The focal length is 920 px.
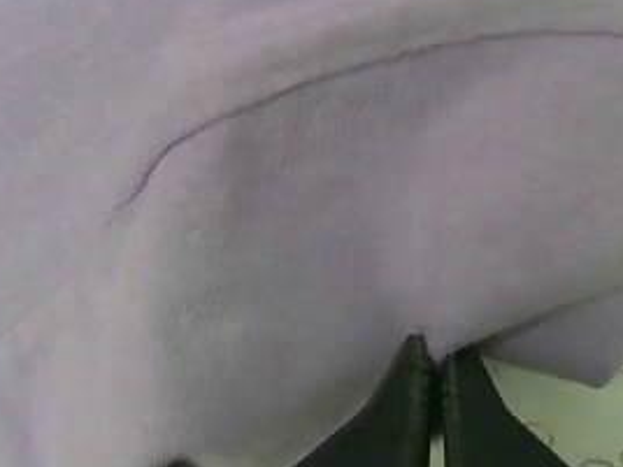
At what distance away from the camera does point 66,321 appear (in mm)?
175

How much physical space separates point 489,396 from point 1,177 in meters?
0.100

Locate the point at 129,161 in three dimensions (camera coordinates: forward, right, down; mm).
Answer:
(162, -30, -12)

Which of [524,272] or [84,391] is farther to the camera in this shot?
[84,391]

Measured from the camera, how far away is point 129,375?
0.167m

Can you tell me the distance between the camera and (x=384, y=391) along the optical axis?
11.8 centimetres

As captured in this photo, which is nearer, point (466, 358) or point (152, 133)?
point (466, 358)

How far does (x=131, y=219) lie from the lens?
0.164m

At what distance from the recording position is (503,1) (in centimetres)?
13.5

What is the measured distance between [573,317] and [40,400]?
0.100m

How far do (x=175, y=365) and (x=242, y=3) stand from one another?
6.2cm

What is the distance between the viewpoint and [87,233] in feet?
0.555

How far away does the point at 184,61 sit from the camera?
0.502 feet

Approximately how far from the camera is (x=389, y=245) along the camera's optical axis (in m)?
0.153

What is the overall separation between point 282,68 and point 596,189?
53 millimetres

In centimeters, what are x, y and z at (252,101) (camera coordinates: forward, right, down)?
(15.1, -0.9, -2.1)

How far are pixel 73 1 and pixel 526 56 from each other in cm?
7.5

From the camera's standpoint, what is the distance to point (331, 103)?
0.149 meters

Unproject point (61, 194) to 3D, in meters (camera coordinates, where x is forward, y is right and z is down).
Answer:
(0.169, -0.043, -0.007)

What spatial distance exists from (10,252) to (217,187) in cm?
4.5
